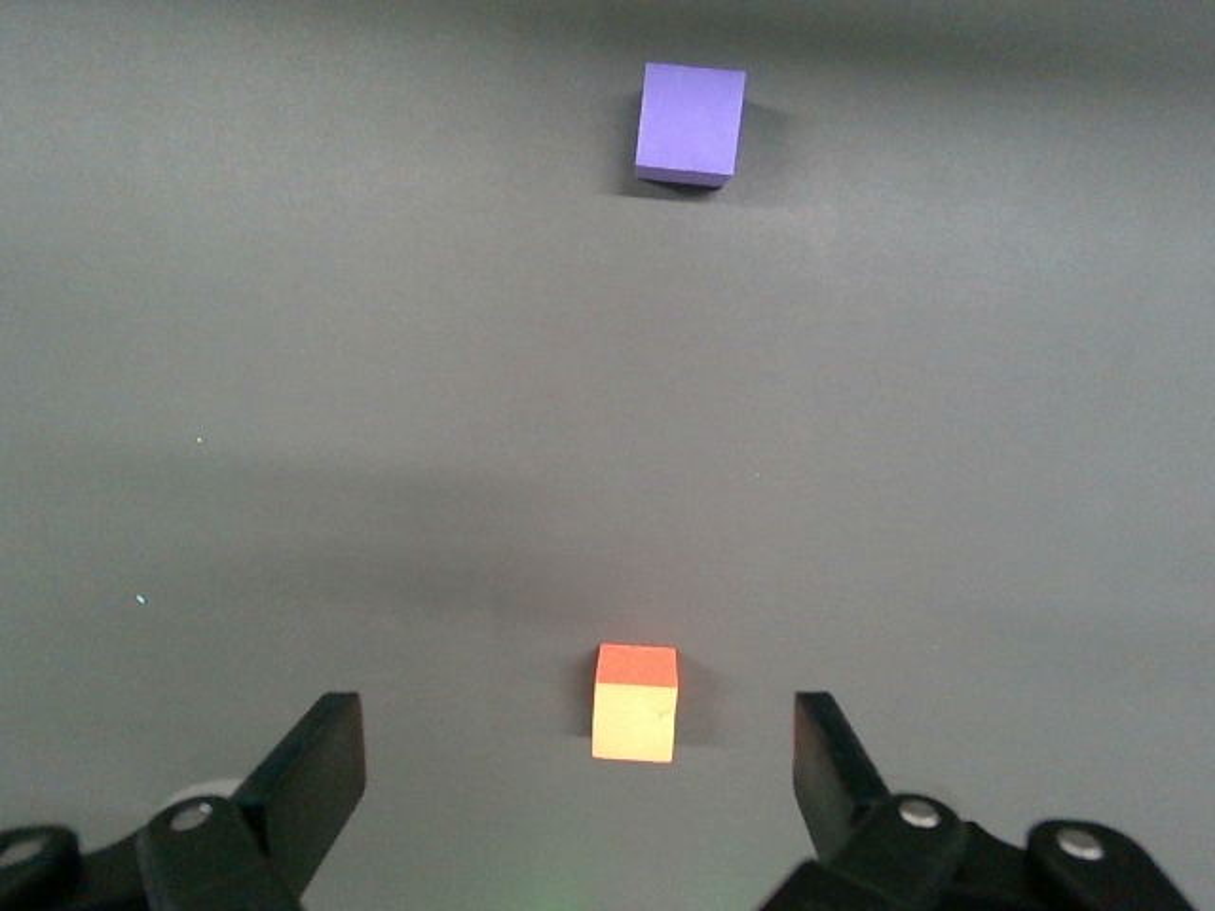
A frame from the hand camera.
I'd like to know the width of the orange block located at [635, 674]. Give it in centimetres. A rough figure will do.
6
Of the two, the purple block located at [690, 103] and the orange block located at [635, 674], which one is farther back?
orange block
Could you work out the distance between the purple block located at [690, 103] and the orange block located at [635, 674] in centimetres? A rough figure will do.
39
